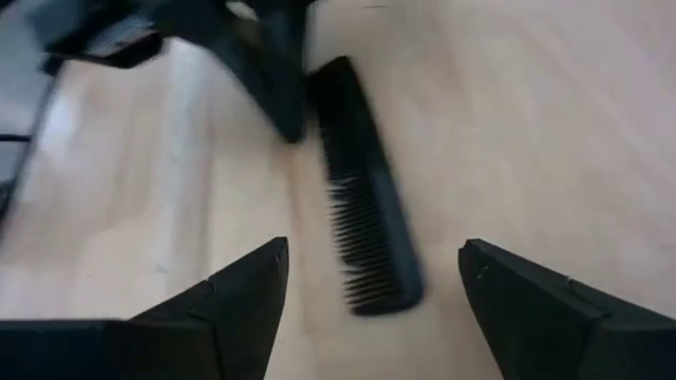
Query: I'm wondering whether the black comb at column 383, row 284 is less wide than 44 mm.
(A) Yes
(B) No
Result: A
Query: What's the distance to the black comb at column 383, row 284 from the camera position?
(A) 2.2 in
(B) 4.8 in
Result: B
